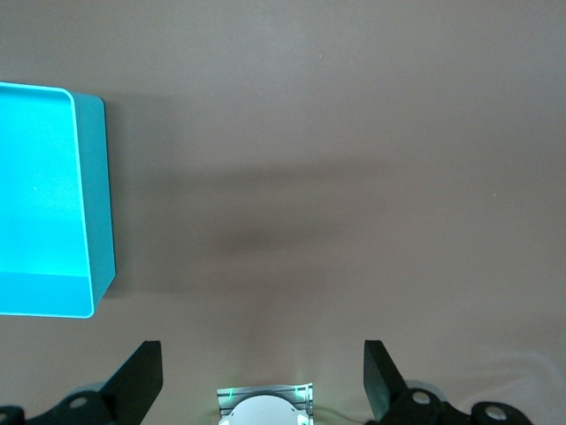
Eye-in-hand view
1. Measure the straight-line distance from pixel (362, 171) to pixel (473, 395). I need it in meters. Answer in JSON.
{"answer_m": 0.57}
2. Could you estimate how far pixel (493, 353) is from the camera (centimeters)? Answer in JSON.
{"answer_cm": 70}
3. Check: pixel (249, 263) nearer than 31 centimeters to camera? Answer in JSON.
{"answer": false}
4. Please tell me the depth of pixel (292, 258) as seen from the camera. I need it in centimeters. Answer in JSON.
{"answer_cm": 60}
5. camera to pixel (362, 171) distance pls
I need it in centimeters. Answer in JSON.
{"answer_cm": 56}
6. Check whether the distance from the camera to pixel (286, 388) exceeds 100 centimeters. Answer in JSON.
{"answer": false}
